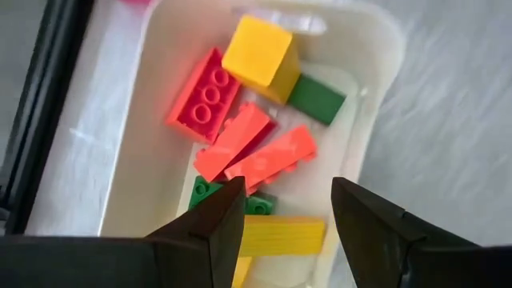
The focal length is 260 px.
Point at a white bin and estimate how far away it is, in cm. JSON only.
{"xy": [350, 51], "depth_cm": 17.0}
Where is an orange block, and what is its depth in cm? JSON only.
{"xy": [276, 158], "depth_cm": 17.5}
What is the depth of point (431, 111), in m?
0.19
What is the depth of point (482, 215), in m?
0.18
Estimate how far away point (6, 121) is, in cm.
29.0
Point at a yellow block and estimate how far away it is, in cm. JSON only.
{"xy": [278, 235], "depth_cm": 17.2}
